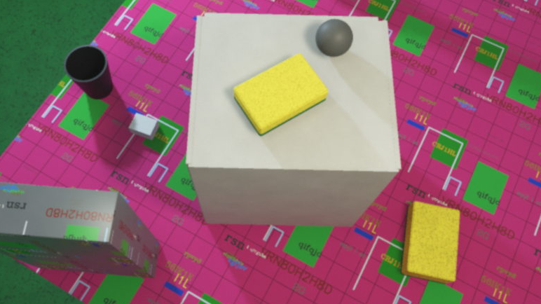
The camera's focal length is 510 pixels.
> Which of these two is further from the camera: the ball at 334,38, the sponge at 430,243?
the sponge
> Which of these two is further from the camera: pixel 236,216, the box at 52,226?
pixel 236,216
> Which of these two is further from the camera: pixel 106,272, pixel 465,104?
pixel 465,104
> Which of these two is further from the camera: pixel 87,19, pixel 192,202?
pixel 87,19
